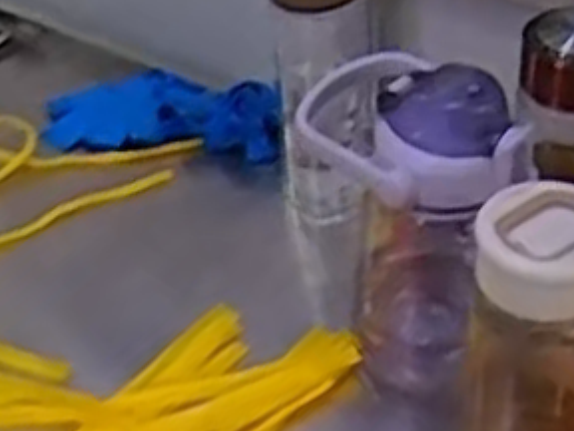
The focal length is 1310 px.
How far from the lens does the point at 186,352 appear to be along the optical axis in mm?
877

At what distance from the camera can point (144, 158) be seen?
3.443 feet

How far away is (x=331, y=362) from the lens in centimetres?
85.0

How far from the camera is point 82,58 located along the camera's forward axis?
1.161 metres

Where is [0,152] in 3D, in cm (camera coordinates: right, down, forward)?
(-21.7, -4.7, 105.5)

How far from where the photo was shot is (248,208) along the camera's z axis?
1.015 metres

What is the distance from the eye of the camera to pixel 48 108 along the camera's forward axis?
110.9cm

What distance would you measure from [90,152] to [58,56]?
14.1 cm

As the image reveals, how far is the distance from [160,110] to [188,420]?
1.087ft

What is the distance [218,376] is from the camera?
845 millimetres

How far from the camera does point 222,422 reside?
80.6cm

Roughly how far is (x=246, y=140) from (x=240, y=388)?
0.917 feet

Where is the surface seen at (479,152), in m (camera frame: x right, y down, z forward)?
(0.109, -0.036, 0.739)

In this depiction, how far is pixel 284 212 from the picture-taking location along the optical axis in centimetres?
101.4

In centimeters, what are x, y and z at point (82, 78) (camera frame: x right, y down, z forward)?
(-16.9, -11.4, 115.0)
